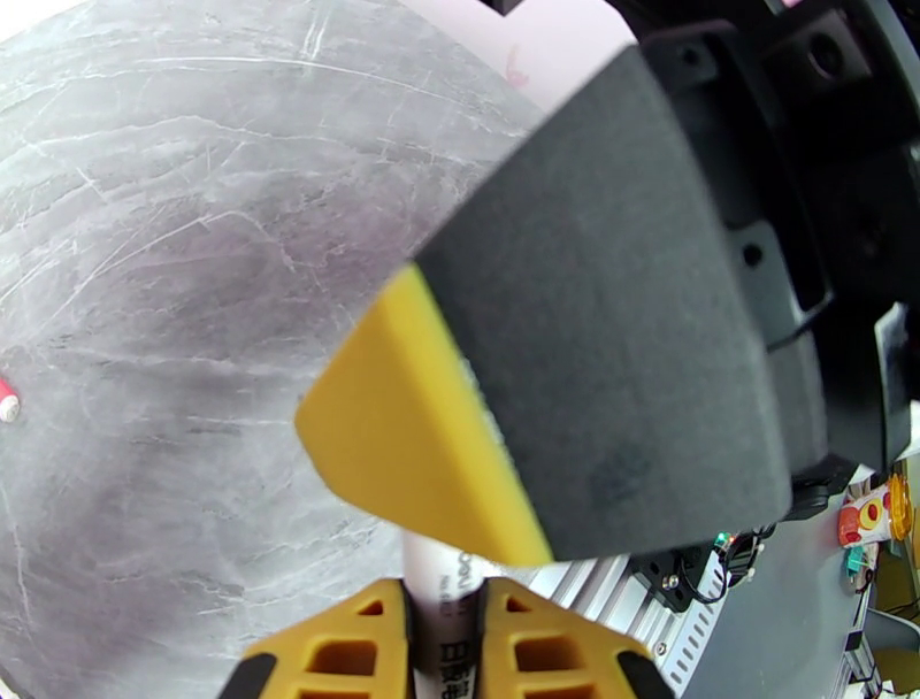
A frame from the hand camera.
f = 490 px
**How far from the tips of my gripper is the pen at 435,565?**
0.019 m

